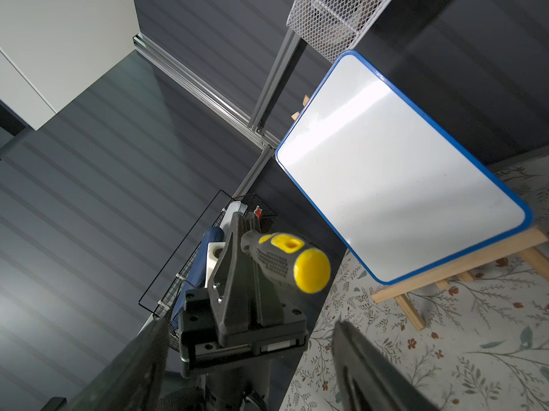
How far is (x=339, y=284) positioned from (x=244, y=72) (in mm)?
624

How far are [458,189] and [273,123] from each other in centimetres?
54.9

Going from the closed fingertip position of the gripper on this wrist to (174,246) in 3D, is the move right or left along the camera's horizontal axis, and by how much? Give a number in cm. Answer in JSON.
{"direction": "left", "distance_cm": 27.7}

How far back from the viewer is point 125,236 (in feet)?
1.94

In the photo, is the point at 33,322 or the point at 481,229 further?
the point at 33,322

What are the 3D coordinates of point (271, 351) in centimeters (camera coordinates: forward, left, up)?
(16.1, 0.3, -9.4)

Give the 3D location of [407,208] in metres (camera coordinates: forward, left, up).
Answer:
(0.359, -0.191, -0.004)

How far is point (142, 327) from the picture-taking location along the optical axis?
558mm

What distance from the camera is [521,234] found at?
289 millimetres

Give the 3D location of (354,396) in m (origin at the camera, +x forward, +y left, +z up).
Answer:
(0.084, -0.027, -0.062)

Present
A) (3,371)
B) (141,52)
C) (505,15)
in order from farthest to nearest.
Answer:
(141,52) → (3,371) → (505,15)

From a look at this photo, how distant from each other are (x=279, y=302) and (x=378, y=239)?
28.8 centimetres

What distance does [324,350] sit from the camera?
22.45 inches

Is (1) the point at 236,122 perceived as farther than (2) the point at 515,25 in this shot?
Yes

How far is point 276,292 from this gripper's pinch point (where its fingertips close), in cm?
7.0

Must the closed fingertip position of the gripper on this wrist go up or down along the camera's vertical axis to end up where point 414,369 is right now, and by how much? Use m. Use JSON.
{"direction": "down", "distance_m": 0.188}

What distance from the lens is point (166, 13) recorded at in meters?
0.61

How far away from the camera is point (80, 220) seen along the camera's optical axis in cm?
56.3

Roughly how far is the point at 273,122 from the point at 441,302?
594 millimetres

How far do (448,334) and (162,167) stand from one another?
0.73m

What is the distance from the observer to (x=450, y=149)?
307 millimetres

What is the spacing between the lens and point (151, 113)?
0.70 m

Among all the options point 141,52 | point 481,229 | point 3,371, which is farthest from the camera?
point 141,52

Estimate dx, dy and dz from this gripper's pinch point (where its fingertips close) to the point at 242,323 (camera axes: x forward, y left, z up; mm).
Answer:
(56, 13, -23)

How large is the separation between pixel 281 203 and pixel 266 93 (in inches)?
12.68

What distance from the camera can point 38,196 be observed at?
542 millimetres
